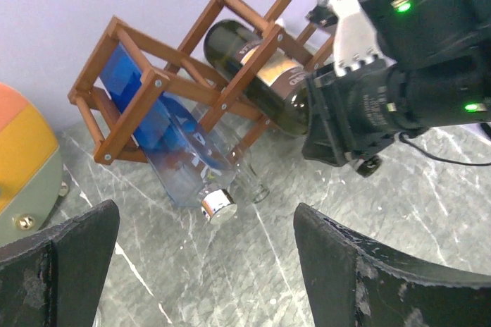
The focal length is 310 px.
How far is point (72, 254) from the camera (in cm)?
10.1
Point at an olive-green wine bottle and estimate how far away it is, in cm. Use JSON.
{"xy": [275, 91], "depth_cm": 36.6}
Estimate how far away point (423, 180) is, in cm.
49.4
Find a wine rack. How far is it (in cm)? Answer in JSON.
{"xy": [115, 147], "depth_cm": 34.1}
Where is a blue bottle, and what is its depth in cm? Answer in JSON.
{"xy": [194, 170], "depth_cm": 31.6}
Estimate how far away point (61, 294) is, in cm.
9.5
